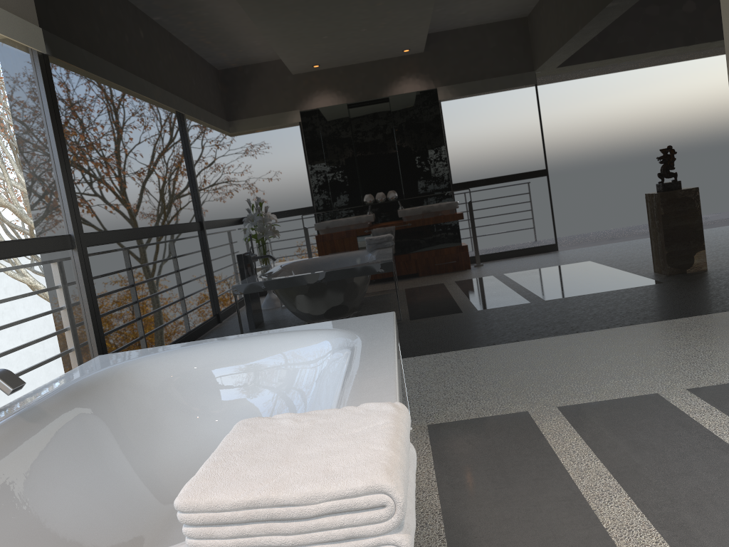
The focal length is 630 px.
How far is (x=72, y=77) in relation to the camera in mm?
3842

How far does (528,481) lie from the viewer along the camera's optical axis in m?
2.06

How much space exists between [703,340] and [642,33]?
179 centimetres

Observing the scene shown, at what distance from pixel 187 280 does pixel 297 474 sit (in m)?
3.26

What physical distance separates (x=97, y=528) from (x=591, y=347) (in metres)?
2.64

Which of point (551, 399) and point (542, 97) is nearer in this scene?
point (551, 399)

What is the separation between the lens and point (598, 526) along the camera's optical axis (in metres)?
1.74

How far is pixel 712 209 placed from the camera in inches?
148

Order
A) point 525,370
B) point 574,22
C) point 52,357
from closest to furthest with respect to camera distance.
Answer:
point 525,370 < point 574,22 < point 52,357

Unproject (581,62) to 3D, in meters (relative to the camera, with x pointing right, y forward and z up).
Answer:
(1.27, 3.71, 1.20)

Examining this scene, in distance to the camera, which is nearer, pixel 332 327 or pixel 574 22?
pixel 332 327

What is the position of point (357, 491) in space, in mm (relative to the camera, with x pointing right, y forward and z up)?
(-9, 787, -280)

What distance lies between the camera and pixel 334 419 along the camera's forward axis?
3.40 ft

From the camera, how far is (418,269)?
12.7 feet

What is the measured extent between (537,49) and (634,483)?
2634mm

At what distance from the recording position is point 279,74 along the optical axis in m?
3.79

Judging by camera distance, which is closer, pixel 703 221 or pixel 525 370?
pixel 525 370

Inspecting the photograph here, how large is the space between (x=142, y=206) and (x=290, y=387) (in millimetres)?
1959

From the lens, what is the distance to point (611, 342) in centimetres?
355

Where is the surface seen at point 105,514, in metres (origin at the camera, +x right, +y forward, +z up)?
(-0.82, 2.00, -0.78)

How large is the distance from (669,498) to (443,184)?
7.69 ft

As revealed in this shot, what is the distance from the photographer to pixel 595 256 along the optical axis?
382 cm

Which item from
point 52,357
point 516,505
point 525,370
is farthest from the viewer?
point 52,357
